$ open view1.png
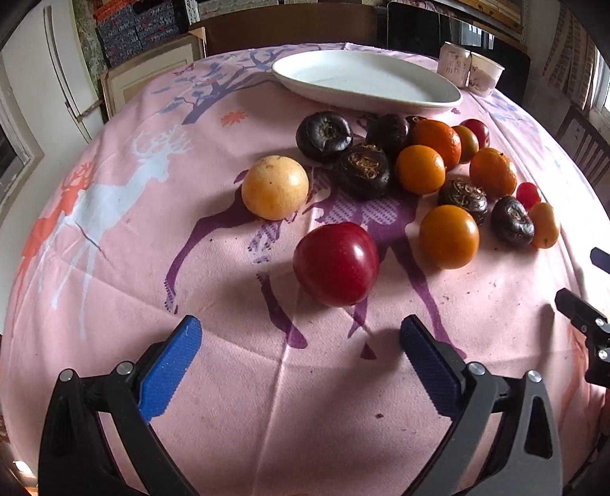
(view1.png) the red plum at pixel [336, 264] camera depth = 9.7 cm
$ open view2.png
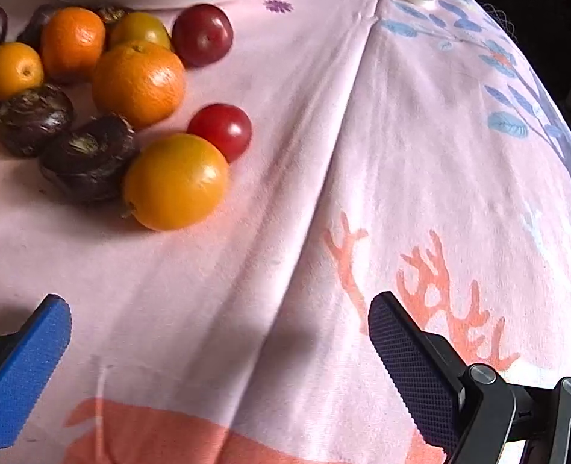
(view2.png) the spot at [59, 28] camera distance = 14.9 cm
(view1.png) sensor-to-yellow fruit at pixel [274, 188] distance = 13.4 cm
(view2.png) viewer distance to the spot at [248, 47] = 22.9 cm
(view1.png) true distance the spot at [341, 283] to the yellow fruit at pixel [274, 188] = 6.8 cm
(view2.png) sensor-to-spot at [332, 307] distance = 14.0 cm
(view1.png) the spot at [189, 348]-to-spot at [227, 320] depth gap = 2.5 cm
